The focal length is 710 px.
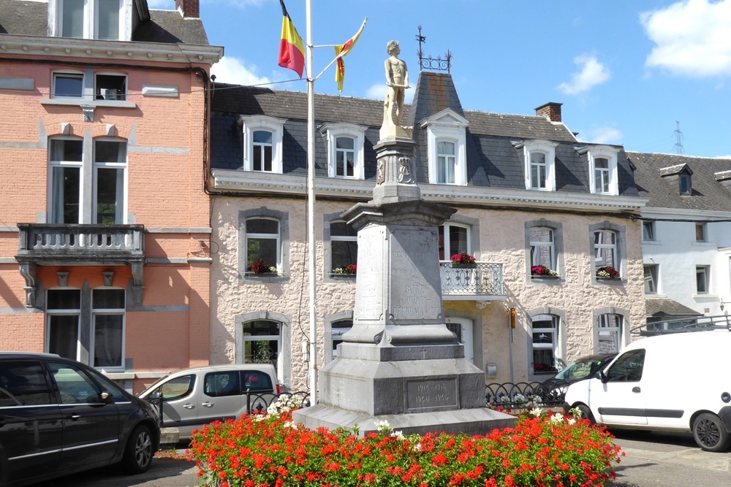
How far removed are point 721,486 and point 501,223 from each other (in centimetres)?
1392

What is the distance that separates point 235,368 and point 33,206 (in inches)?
292

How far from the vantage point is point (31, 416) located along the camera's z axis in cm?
797

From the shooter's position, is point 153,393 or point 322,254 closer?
point 153,393

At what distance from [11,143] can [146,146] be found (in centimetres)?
327

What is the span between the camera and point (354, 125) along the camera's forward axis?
2053 centimetres

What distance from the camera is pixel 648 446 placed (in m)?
12.0

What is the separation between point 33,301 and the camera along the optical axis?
17328 millimetres

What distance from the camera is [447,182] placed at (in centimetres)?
2170

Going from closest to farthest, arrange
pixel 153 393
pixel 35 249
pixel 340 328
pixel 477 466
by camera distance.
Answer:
pixel 477 466, pixel 153 393, pixel 35 249, pixel 340 328

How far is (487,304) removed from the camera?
21219 mm

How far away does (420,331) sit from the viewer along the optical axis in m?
8.52

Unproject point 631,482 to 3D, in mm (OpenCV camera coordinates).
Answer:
(3157, 2840, 8406)

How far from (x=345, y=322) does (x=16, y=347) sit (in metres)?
8.48

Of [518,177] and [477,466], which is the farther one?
[518,177]

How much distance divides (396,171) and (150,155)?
37.6 feet

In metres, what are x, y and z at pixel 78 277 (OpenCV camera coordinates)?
(-7.18, 0.84, 17.70)

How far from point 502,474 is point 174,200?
14.1 m

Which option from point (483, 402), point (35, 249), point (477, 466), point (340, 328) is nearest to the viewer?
point (477, 466)

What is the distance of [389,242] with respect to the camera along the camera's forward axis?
8.62m

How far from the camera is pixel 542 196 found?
73.0 feet

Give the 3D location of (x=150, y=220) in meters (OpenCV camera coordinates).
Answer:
(-5.61, -0.61, 18.42)

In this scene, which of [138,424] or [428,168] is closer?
[138,424]
